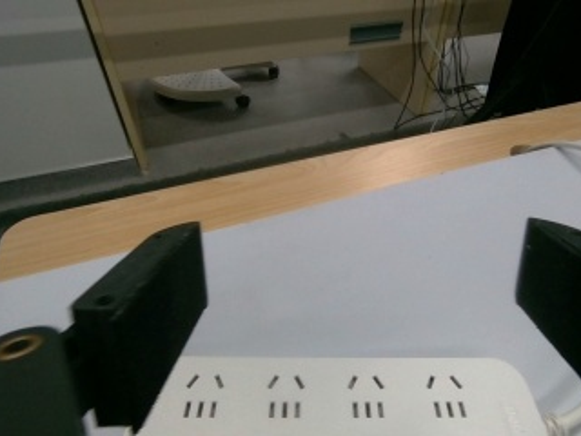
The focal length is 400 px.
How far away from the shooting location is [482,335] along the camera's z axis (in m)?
0.258

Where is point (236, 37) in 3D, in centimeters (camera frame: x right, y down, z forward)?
(-17.2, -59.0, 129.9)

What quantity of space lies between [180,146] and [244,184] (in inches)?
48.75

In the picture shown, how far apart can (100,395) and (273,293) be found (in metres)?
0.222

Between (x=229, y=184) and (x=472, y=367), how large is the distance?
288 mm

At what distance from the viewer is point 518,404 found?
7.61 inches

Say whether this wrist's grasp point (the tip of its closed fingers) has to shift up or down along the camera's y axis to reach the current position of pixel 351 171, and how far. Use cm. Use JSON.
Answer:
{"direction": "up", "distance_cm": 5.8}

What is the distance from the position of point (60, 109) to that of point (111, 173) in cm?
26.7

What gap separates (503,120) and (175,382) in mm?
504

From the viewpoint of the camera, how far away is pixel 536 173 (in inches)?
15.22

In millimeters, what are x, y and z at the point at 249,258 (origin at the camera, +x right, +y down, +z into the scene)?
(-31, 32, 313)

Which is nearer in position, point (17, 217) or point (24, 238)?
point (24, 238)

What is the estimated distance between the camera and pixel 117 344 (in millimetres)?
66

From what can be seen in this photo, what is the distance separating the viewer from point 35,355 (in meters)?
0.061

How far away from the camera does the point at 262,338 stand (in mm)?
262

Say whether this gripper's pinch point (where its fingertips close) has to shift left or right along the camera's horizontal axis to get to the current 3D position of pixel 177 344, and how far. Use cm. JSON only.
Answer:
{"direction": "left", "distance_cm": 4.2}

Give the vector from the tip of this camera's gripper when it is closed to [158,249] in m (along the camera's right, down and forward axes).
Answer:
(-0.046, -0.001, -0.026)

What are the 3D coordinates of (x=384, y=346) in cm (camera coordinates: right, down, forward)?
(6.2, 8.4, 25.6)

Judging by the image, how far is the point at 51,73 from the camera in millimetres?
1165

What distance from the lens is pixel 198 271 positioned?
3.84 inches

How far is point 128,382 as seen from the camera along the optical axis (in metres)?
0.069

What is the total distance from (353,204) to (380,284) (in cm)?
9.2

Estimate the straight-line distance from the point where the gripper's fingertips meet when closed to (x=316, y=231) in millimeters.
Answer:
221

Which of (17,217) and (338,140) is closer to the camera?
(17,217)

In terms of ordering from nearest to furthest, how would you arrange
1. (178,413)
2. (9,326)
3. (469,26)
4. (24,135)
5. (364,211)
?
(178,413)
(9,326)
(364,211)
(24,135)
(469,26)

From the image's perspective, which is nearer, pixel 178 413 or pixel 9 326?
pixel 178 413

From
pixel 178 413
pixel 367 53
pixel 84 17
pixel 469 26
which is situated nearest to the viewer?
pixel 178 413
